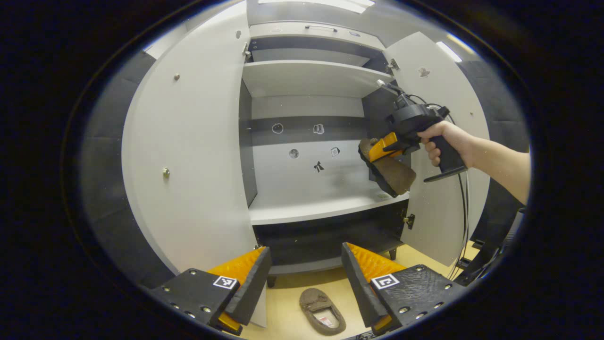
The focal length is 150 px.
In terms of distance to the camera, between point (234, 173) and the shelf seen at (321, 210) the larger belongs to the shelf seen at (321, 210).
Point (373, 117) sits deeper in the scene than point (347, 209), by 8.4 in.
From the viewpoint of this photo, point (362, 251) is 4.7 in away.
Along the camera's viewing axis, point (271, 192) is 22.3 in out.
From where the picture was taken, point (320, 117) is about 22.7 in away.
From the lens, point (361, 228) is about 20.5 in away.
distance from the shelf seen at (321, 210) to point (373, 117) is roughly 19.5 in
